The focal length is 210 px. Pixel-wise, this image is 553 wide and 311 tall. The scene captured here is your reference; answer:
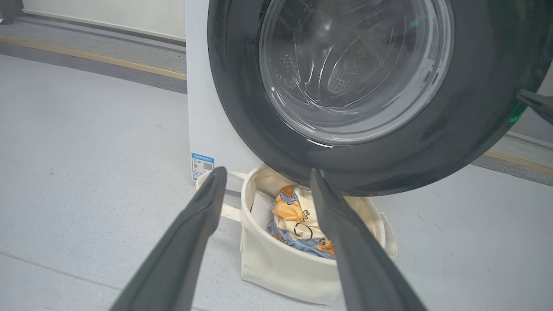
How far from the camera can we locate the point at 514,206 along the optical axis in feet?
3.153

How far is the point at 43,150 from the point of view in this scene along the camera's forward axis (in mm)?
701

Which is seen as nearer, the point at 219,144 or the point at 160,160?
the point at 219,144

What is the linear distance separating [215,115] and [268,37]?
216 mm

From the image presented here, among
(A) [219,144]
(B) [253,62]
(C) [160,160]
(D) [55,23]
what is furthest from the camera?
(D) [55,23]

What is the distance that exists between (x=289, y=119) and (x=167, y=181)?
0.475 m

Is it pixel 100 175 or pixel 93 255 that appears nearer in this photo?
pixel 93 255

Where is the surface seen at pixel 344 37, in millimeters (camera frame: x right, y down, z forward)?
(128, -219, 403)

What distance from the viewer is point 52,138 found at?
75.1 cm

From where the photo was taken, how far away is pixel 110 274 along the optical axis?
1.526ft

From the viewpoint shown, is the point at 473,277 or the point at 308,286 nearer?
the point at 308,286

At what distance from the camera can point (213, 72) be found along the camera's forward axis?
424mm

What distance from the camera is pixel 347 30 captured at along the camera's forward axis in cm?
39.4

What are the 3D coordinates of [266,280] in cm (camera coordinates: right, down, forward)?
(-2.5, 28.8, 47.6)

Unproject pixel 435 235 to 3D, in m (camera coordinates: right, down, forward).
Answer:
(0.557, 0.292, 0.739)

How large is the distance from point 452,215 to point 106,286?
3.753 ft

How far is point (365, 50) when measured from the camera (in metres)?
0.411

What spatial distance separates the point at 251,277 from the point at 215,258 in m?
0.112

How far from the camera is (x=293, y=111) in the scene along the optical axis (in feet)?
1.590

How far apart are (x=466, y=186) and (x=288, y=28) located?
1.148m

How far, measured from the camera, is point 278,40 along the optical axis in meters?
0.414

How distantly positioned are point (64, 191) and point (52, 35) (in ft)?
3.178

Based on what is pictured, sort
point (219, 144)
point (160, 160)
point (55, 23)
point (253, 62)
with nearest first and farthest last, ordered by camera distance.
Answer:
1. point (253, 62)
2. point (219, 144)
3. point (160, 160)
4. point (55, 23)
